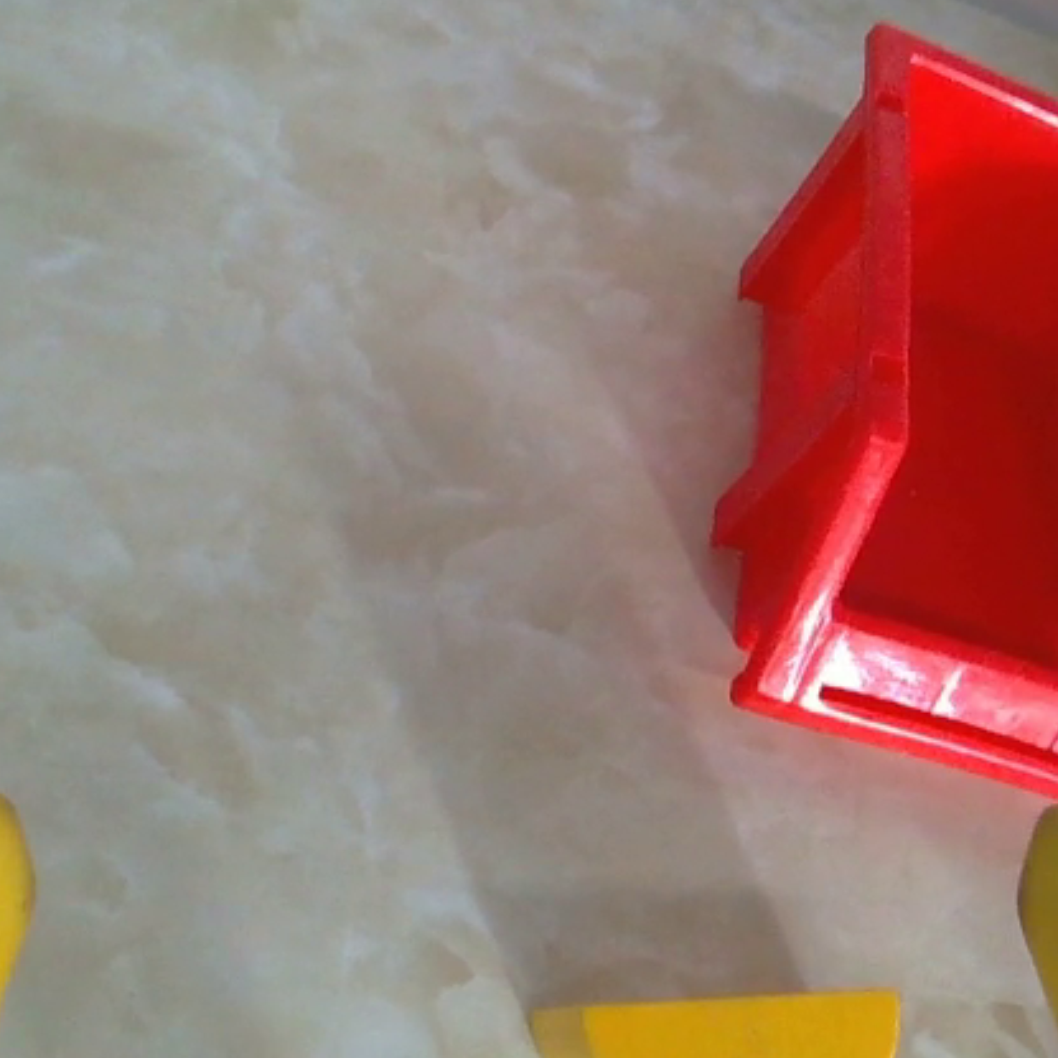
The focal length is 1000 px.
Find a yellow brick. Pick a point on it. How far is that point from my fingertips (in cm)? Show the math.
Where the fingertips would meet: pixel (525, 851), depth ≈ 9.4 cm
Yellow brick: pixel (718, 1041), depth ≈ 17.5 cm
Forward = object depth − fingertip depth = 17.5 − 9.4 = 8.1 cm
Right of the fingertips ≈ 3.5 cm
Down from the fingertips ≈ 6.4 cm
Distance = √(forward² + right² + down²) = √(8.1² + 3.5² + 6.4²) = 10.9 cm
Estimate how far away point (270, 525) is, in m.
0.235
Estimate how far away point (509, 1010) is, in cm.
19.8
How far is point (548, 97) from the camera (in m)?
0.338
